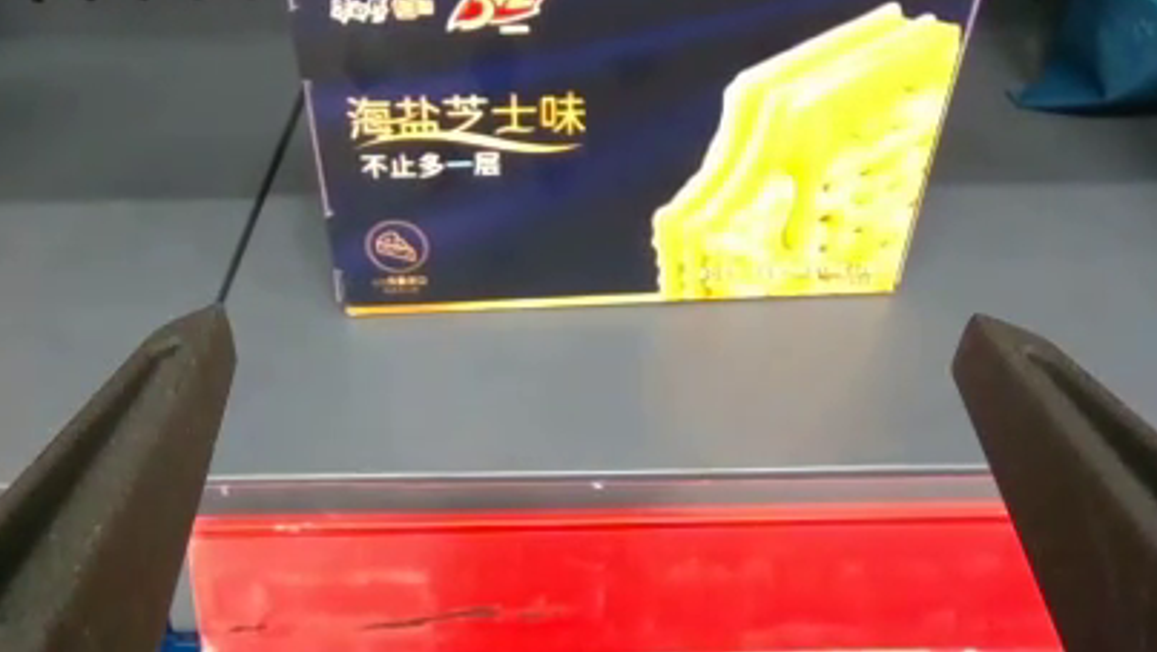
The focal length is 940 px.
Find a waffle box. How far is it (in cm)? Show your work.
Location: (633, 70)
Edge pixels: (304, 105), (953, 85)
Apparent size = √((953 - 304)² + (105 - 85)²) = 649 px
Real size ≈ 16.8 cm
Depth = focal length × real size / apparent size = 940 × 16.8 / 649 = 24.3 cm
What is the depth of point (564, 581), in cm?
22.5
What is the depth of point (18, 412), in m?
0.248
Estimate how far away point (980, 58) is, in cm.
42.1
